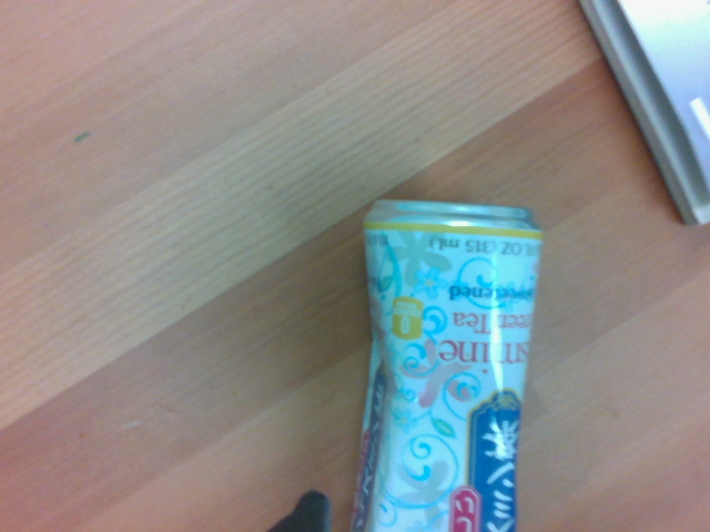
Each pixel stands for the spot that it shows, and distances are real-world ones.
**What's the spatial distance between the point at (493, 438) and the point at (525, 113)?**
Measured in 3D, the distance from the point at (493, 438) to the point at (525, 113) is 10.4 cm.

**need distance the point at (406, 375) to the can at (449, 377)**
The distance separating the point at (406, 375) and the can at (449, 377) is roughly 1.2 cm.

**From the point at (524, 102), how far is the point at (596, 360)?**
The 3D distance between the point at (524, 102) and the point at (596, 360) comes to 9.1 cm.

